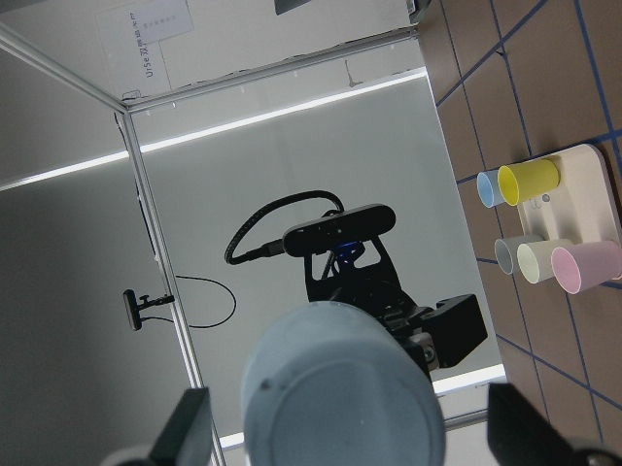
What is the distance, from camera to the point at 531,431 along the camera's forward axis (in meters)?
0.115

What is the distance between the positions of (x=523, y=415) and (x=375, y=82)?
243.5 centimetres

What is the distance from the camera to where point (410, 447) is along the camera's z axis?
0.174 meters

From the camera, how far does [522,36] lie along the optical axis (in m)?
0.810

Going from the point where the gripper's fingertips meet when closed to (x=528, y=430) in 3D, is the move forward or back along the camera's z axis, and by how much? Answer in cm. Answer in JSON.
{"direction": "back", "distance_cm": 4.4}

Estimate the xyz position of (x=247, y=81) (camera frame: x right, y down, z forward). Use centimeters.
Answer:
(-20.3, -47.1, 139.9)

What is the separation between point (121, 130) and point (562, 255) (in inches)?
47.67

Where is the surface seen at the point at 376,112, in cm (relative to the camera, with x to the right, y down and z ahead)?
(33.7, -64.2, 239.6)

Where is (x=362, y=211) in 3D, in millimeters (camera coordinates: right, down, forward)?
(37, -17, 345)

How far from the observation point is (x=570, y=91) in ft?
2.360

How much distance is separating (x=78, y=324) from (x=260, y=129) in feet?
4.818

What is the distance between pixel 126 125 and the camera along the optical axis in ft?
4.462

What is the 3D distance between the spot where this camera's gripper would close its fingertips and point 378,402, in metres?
0.020

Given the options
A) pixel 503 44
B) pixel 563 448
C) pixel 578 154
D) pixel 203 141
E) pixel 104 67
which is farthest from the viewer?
pixel 104 67

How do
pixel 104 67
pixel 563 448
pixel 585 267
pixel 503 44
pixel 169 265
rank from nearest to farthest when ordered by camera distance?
pixel 563 448
pixel 585 267
pixel 503 44
pixel 169 265
pixel 104 67

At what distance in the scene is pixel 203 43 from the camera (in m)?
2.549

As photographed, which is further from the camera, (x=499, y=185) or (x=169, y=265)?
(x=169, y=265)

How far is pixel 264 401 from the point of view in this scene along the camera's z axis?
6.85 inches

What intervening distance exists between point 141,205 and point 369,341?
1.299 metres

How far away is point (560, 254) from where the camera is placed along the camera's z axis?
0.736m

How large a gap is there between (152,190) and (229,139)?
109.4 centimetres

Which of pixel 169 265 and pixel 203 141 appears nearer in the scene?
pixel 169 265

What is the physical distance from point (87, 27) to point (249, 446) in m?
2.982

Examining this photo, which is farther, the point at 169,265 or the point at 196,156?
the point at 196,156

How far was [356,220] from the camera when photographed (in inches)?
13.58

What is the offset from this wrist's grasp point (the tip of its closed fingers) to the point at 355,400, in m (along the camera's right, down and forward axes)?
(0.004, 0.007, 0.013)

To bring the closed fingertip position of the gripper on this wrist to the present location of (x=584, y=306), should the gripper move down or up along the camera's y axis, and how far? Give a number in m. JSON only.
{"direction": "down", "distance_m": 0.081}
